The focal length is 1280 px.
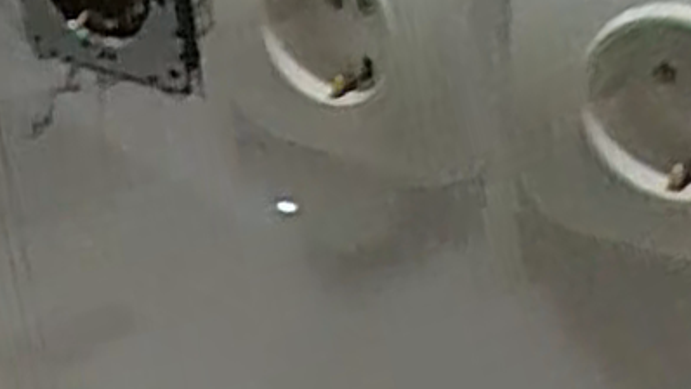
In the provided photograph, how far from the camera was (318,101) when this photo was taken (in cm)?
33.3

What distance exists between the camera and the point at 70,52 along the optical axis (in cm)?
40.4

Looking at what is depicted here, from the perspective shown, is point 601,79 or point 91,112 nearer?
point 601,79

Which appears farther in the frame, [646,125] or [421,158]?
[421,158]

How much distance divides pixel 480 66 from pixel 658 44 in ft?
0.14

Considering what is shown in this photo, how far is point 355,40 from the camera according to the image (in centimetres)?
33.7

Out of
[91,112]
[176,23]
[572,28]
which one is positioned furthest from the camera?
[91,112]

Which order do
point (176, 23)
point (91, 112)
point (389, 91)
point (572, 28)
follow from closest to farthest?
point (572, 28) < point (389, 91) < point (176, 23) < point (91, 112)

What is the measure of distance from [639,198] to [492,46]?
4.9cm

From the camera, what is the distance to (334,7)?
33.0cm

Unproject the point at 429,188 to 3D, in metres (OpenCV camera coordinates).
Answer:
(0.022, -0.002, 0.338)

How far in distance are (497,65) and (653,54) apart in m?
0.04

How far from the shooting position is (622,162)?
0.28 meters

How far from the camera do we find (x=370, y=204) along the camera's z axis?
0.36 metres

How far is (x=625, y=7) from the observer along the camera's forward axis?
263 mm

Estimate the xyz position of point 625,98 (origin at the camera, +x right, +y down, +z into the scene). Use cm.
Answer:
(6.2, -2.1, 29.0)

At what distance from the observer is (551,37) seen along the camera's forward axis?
284mm

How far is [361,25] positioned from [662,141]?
8.4 centimetres

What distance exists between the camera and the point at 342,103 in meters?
0.33

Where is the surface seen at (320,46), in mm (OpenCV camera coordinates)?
(-7, -40, 343)

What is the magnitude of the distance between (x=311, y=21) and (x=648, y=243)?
0.342 ft

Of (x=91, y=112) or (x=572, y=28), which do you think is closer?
(x=572, y=28)

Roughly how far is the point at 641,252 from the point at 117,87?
175 mm
